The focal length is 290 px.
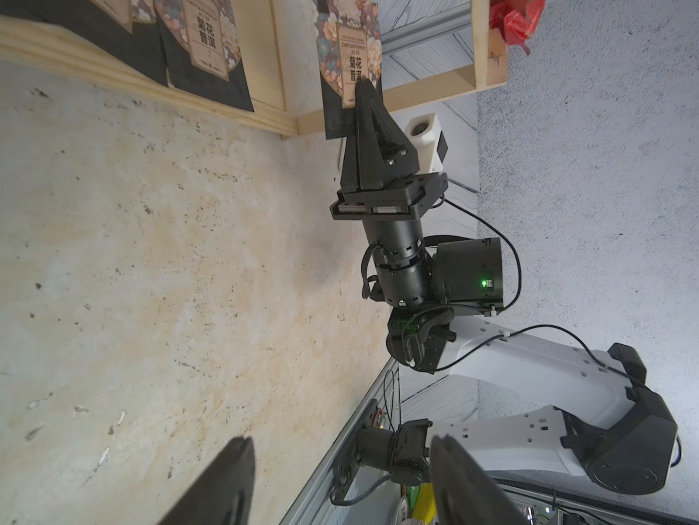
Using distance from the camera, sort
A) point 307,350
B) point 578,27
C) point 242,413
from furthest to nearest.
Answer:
point 578,27
point 307,350
point 242,413

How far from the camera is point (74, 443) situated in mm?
156

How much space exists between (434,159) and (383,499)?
0.74 m

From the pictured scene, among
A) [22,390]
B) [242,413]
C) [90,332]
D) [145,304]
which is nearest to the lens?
[22,390]

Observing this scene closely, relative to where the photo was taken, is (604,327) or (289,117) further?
(604,327)

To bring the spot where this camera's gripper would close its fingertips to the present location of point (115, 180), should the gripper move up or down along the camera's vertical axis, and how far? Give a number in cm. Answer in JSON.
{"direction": "up", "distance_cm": 10.4}

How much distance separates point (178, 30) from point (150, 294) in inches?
6.79

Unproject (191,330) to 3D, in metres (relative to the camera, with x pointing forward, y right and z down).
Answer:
(0.229, -0.129, 0.053)

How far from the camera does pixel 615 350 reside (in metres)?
0.34

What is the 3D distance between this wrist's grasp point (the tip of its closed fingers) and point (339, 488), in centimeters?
45.4

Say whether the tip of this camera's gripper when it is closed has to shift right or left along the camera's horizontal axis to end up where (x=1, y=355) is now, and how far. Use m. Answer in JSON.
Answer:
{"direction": "left", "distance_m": 0.165}

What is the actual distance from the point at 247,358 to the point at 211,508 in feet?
0.80

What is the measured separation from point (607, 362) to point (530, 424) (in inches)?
5.10

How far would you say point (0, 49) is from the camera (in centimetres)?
12.4

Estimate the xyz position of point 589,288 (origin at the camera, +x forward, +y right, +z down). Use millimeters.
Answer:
(632, 495, 52)

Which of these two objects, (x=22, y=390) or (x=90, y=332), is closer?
(x=22, y=390)

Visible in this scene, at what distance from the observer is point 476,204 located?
0.71 metres

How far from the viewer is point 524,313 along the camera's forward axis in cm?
69.0

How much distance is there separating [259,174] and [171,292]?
150 mm

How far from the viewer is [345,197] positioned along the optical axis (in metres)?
0.27

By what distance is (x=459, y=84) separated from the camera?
269 mm

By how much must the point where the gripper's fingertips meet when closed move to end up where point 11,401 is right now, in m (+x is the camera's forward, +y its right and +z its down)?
(0.042, -0.164, 0.009)

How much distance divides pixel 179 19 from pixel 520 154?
0.67 m

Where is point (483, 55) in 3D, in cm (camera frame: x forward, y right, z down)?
(20.3, 8.6, -12.5)

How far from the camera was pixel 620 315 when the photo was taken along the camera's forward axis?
2.017 ft

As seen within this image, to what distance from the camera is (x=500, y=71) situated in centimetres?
25.1

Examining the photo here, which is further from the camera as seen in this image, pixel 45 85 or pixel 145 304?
pixel 145 304
